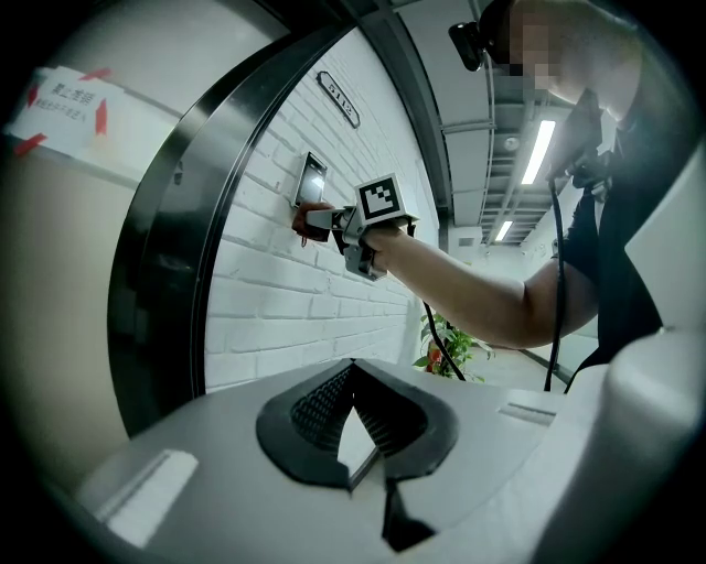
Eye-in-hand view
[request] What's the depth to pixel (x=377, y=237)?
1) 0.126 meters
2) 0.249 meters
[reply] 2
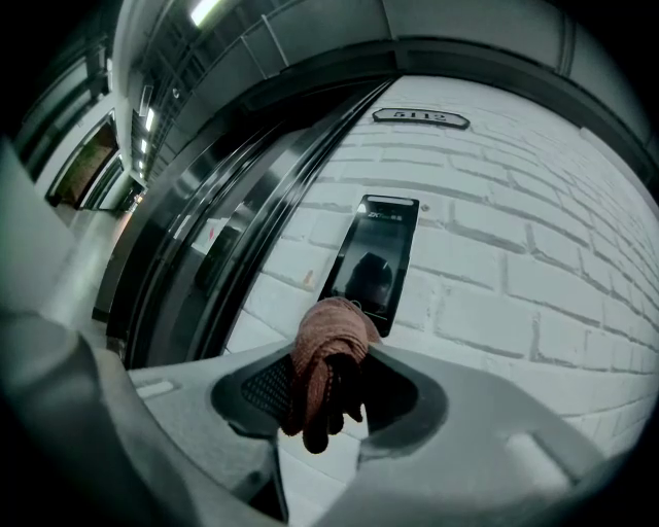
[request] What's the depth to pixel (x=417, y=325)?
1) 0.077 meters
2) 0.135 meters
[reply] 2
